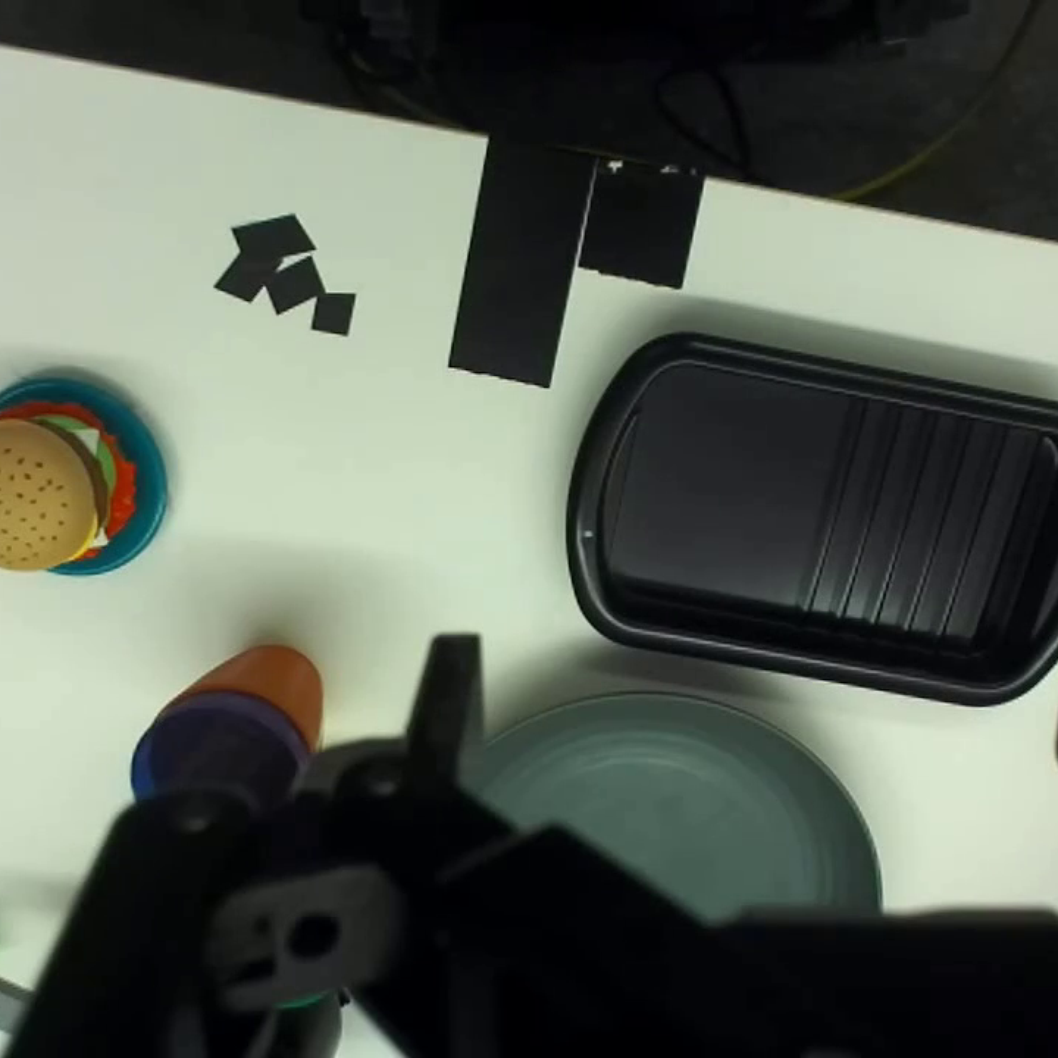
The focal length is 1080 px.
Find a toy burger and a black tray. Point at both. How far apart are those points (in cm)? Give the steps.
Toy burger: at (55, 482), depth ≈ 47.3 cm
Black tray: at (844, 516), depth ≈ 53.1 cm
Offset across the image ≈ 36.2 cm
Depth offset = 53.1 − 47.3 = 5.8 cm
Distance = √(offset across the image² + depth offset²) = √(36.2² + 5.8²) = 36.7 cm
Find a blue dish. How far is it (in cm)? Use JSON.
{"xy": [60, 391], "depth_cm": 51.0}
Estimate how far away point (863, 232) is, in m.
0.49
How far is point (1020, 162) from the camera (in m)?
1.26
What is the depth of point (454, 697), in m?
0.13
